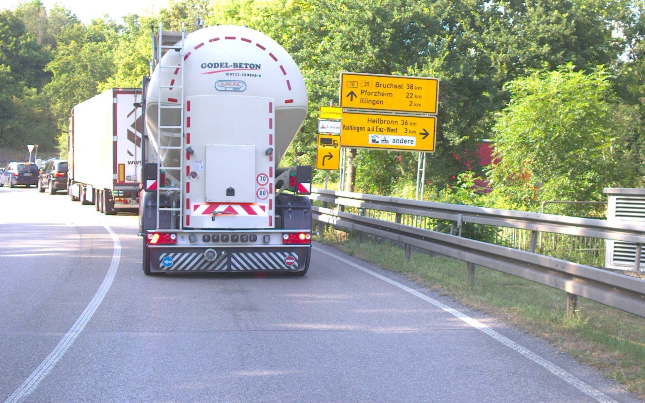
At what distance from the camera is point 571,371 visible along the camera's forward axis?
927cm

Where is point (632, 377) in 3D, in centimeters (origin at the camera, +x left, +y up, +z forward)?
(-236, -136, 871)

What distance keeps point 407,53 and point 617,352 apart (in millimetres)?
28201

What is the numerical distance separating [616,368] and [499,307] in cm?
421

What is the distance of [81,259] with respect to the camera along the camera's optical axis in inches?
783

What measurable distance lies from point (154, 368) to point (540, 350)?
3481 millimetres

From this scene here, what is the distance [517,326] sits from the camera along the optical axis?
1191 cm

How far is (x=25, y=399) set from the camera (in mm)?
7942

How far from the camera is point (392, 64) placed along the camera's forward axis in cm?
3822

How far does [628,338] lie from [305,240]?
19.5 feet

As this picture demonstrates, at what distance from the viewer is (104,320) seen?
1216 centimetres

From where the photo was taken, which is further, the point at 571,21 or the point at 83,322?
the point at 571,21

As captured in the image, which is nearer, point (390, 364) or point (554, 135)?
point (390, 364)

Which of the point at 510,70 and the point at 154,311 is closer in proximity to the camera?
the point at 154,311

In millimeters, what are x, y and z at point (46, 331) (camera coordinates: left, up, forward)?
(2694, -1308, 11328)

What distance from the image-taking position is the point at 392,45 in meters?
37.1

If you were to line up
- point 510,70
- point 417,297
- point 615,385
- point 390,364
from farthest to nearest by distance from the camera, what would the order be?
1. point 510,70
2. point 417,297
3. point 390,364
4. point 615,385

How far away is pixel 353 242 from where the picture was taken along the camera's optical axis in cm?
2423

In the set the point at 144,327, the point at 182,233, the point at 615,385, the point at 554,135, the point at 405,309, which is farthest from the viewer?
the point at 554,135

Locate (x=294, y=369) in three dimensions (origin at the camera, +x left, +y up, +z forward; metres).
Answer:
(0.21, -1.37, 9.22)

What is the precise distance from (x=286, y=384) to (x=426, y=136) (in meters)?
23.5

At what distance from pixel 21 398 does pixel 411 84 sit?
24536 millimetres

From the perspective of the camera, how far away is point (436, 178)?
37.6 meters
